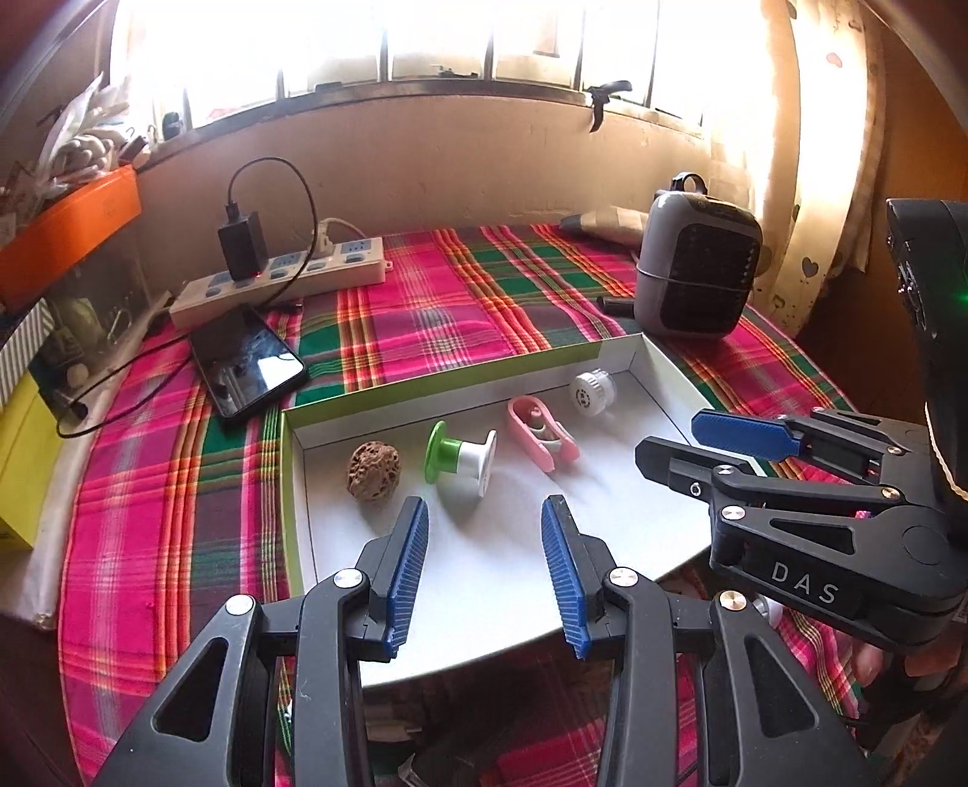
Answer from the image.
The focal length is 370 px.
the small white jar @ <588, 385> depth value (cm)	22.0
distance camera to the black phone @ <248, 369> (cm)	24.6
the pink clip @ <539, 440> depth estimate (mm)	206
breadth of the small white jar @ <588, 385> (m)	0.029
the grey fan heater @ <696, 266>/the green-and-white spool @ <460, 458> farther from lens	grey fan heater
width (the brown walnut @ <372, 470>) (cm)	2.8
